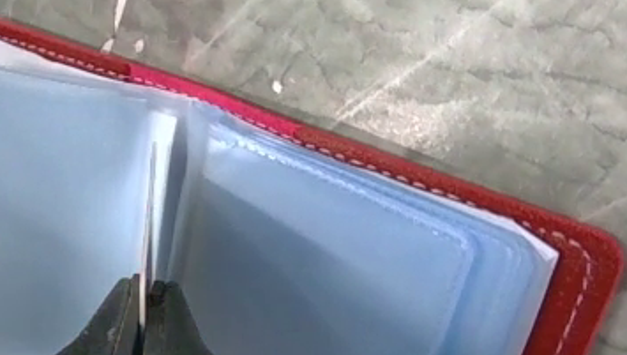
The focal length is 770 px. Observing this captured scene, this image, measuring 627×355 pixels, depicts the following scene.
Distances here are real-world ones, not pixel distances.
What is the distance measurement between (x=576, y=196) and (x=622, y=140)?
1.1cm

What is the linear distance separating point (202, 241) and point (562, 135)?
73 mm

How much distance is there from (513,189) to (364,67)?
0.033 meters

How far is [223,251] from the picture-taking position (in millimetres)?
158

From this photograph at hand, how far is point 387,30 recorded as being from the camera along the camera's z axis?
13.7cm

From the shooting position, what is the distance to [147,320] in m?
0.116

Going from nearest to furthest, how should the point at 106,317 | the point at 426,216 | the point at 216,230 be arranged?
the point at 106,317 < the point at 426,216 < the point at 216,230

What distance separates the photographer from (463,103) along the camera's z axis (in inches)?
5.26

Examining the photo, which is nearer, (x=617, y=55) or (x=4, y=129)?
(x=617, y=55)

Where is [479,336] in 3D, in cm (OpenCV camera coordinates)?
(2.7, 2.7, 13.6)

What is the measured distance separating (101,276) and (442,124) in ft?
0.290

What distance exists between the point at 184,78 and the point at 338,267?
0.171 feet

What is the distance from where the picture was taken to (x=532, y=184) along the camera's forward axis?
131 millimetres

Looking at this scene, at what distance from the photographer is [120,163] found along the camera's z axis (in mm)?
163

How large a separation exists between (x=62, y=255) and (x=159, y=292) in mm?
59

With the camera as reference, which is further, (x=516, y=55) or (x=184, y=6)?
(x=184, y=6)

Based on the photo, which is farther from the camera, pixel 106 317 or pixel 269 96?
pixel 269 96

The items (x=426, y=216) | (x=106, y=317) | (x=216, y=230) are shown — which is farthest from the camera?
(x=216, y=230)

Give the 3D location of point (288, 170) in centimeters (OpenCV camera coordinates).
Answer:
(-0.5, -0.1, 14.6)

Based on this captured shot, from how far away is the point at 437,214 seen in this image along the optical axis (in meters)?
0.135

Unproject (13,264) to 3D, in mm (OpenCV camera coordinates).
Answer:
(-76, 22, 184)

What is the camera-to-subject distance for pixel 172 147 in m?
0.154

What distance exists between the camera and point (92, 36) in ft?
0.569
